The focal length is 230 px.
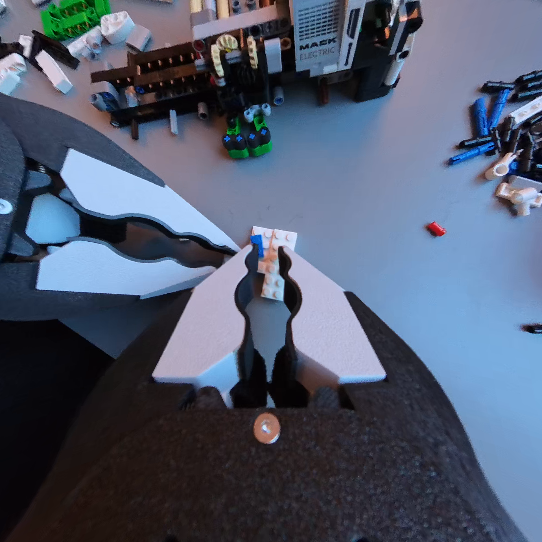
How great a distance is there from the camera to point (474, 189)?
0.148 metres

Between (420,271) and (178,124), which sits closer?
(420,271)

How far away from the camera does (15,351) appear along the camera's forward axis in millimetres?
163

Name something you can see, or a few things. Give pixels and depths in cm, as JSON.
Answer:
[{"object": "partly built truck model", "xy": [322, 44], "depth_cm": 11.9}]

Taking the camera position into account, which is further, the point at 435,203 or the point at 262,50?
the point at 435,203

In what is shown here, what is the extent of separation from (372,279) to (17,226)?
18.9cm

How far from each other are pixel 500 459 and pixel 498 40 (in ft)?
0.879

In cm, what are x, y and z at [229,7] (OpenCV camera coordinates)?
(-2.2, -14.2, 12.2)

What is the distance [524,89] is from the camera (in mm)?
142

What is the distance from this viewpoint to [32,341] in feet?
0.566

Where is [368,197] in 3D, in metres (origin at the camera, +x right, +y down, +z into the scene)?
(0.068, -0.051, 0.157)

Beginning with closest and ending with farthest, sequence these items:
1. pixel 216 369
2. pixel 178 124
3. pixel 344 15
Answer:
pixel 216 369
pixel 344 15
pixel 178 124

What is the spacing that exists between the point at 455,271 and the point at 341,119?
5.08 inches

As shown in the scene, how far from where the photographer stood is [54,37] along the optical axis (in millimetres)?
188

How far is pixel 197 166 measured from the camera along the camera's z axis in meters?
0.174

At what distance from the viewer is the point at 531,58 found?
145mm

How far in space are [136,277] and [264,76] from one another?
135 millimetres

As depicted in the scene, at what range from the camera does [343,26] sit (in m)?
0.110
